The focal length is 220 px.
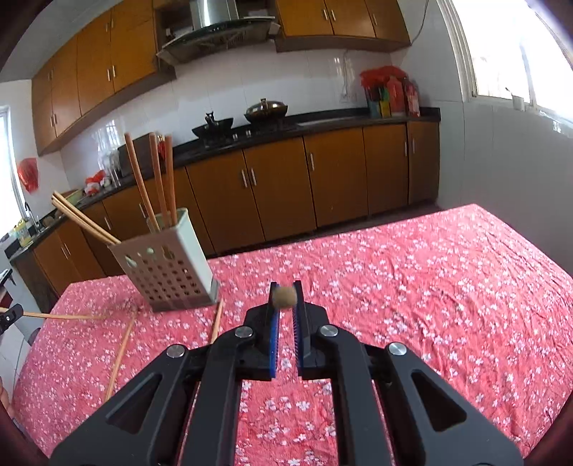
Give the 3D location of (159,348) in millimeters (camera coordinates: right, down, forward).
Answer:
(-180, 165, 246)

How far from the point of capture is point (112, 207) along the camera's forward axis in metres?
1.23

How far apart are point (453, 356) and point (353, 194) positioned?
1.42 metres

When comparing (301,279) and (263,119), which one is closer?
(301,279)

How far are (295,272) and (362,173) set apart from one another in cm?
127.0

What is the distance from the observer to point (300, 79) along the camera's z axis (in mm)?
1534

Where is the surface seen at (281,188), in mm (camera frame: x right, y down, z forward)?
(-30, -286, 1393)

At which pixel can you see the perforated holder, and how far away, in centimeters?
(168,276), 28.2 centimeters

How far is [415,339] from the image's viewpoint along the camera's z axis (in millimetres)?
201

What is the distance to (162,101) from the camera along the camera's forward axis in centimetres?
142.7

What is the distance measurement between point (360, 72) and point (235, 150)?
1409 mm

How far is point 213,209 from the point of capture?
139.1 cm

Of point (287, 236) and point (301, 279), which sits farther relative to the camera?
point (287, 236)

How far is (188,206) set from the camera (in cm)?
134.8

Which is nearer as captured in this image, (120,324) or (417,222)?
(120,324)

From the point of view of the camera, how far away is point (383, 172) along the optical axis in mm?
1435

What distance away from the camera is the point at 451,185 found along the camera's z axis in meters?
1.40

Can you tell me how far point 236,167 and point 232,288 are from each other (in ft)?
3.55

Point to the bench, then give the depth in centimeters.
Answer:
(412, 287), 27.4 centimeters
